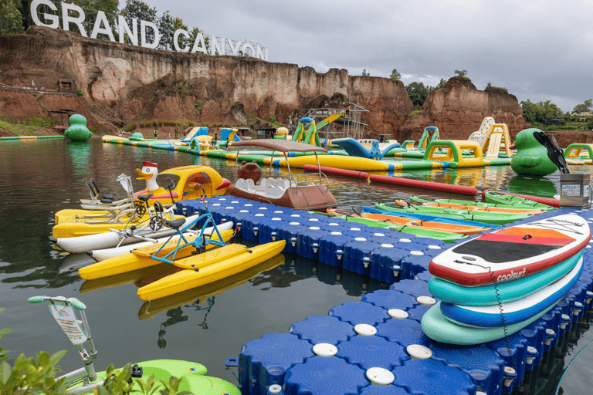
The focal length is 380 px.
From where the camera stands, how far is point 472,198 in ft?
47.1

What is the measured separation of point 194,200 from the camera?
10.5 m

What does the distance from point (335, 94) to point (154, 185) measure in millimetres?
48719

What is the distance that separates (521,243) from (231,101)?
170 ft

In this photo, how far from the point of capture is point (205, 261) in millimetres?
6270

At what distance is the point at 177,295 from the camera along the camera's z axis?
5816mm

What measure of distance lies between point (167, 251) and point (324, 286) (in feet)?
9.55

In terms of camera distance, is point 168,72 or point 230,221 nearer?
point 230,221

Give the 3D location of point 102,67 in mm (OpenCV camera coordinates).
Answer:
(-23712, -15887, 46156)

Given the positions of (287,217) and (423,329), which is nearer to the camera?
(423,329)

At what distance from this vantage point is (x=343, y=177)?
19.3 meters

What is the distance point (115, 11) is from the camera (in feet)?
199

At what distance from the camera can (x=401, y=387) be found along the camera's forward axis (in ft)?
9.85

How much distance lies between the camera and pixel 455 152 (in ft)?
81.1

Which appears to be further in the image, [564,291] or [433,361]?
[564,291]

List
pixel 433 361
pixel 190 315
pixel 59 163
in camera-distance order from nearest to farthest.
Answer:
pixel 433 361
pixel 190 315
pixel 59 163

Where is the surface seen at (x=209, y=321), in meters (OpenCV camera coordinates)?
(-1.18, 1.69, 5.15)

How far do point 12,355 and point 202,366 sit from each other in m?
2.43

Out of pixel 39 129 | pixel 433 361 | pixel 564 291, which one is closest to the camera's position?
pixel 433 361

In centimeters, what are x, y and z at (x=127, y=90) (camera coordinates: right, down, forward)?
(-2124, -1346, 4759)

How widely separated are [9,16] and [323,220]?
55974 millimetres

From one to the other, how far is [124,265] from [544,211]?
9968mm

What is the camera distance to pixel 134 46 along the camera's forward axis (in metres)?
47.3
